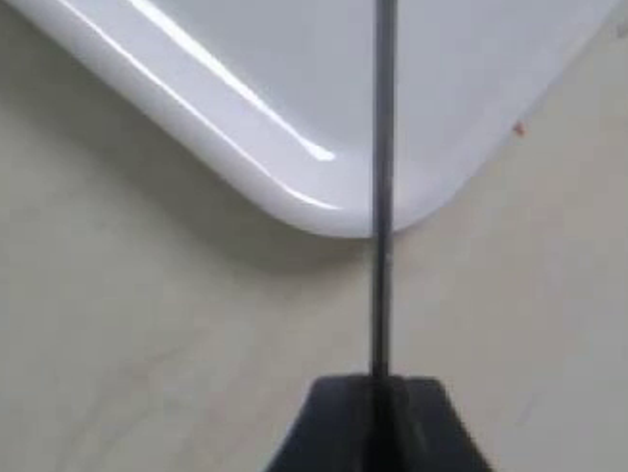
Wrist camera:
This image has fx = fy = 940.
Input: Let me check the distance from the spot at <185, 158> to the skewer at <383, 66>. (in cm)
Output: about 4.5 cm
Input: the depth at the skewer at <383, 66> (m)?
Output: about 0.194 m
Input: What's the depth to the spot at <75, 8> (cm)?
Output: about 17.4 cm
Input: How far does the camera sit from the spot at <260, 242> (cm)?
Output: about 19.5 cm
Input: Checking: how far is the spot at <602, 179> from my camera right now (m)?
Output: about 0.211 m
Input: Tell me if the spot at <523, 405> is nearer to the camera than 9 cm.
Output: no
